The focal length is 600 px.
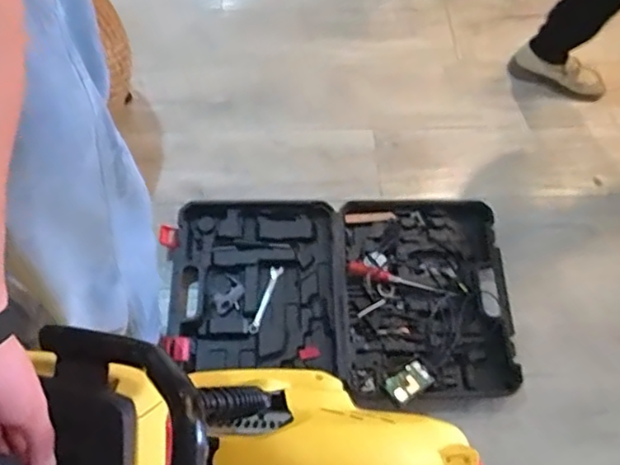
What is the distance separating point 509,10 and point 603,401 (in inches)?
38.40

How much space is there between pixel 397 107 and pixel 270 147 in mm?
325

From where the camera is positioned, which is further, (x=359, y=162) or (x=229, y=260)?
(x=359, y=162)

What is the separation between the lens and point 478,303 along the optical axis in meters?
1.186

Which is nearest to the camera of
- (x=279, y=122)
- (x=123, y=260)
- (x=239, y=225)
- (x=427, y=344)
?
(x=123, y=260)

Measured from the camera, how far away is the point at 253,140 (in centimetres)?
144.4

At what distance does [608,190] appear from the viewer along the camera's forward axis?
4.576 ft

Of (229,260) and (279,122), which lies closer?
(229,260)

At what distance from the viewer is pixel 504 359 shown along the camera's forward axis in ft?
3.675

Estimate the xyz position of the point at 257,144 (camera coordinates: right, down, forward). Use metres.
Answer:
(-0.124, -0.208, 1.433)

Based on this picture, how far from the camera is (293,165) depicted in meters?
1.397

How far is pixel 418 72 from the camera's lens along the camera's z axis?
1490 millimetres

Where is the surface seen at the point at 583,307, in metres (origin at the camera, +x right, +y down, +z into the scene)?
(0.582, 0.159, 1.288)

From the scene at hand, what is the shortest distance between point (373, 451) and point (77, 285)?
423 mm

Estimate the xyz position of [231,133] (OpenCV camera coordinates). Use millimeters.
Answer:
(-188, -235, 1445)

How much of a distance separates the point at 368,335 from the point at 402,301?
9.8 cm

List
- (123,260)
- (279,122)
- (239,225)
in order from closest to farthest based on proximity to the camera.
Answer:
(123,260) < (239,225) < (279,122)

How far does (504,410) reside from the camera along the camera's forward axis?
108.0 centimetres

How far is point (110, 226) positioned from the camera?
2.136 feet

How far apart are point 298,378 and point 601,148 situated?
0.927 m

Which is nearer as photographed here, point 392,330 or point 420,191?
point 392,330

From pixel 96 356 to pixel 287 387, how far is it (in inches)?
15.14

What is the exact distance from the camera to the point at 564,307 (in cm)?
131.0
